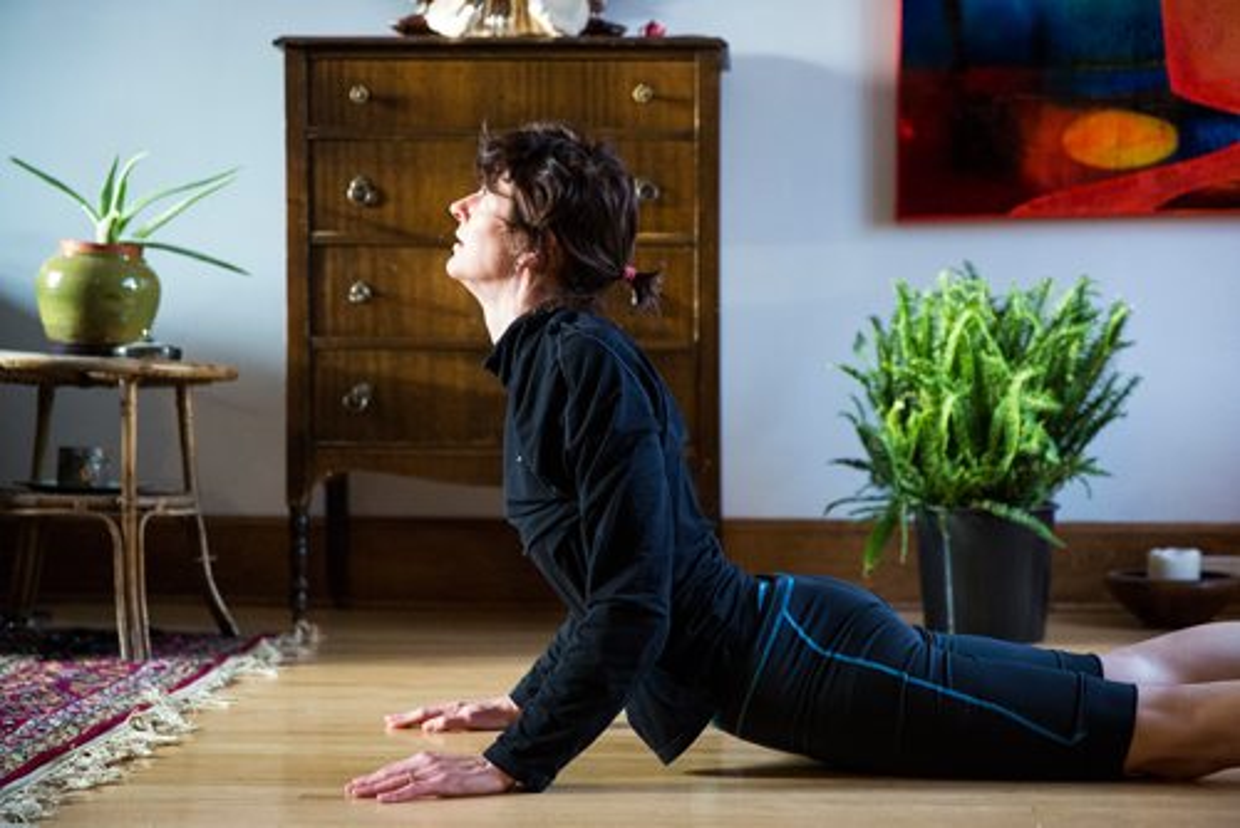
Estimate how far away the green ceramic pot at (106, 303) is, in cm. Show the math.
Endpoints: (35, 295), (161, 295)
Real size: about 22.3 cm
Apparent size = 161 - 35 = 126 px
Focal length: about 1970 px
Distance from the camera = focal length * real size / apparent size = 1970 * 22.3 / 126 = 348.7 cm
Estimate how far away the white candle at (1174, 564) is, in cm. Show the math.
Endpoints: (1146, 563), (1203, 565)
Real size: about 11.1 cm
Apparent size = sqrt((1203 - 1146)^2 + (565 - 563)^2) = 57 px
Distance from the camera = focal length * real size / apparent size = 1970 * 11.1 / 57 = 383.6 cm
